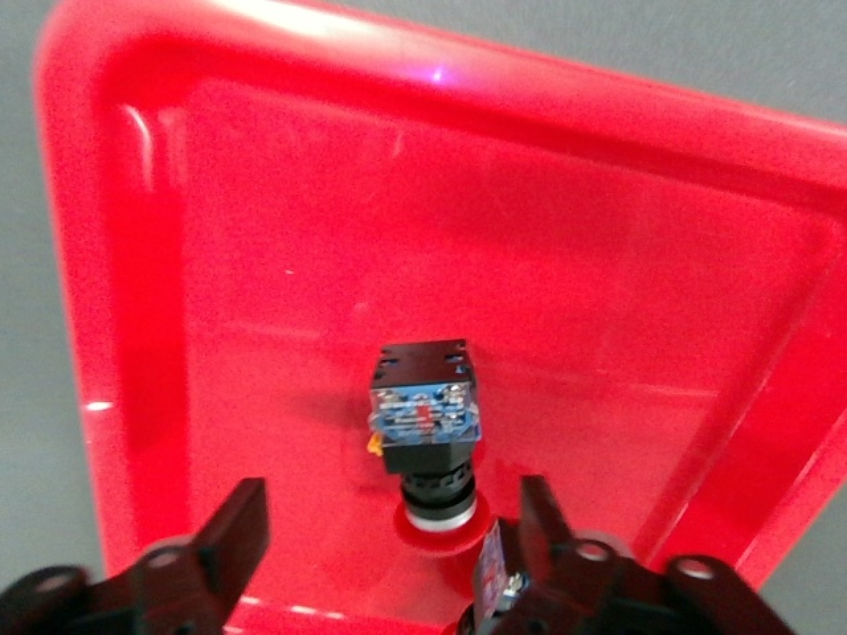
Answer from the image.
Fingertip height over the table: 5 cm
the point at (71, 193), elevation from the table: 2 cm
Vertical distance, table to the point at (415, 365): 2 cm
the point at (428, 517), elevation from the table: 3 cm
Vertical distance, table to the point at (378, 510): 0 cm
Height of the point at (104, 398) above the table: 2 cm
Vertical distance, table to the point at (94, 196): 2 cm
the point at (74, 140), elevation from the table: 2 cm
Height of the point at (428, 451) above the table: 4 cm
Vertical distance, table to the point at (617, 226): 0 cm
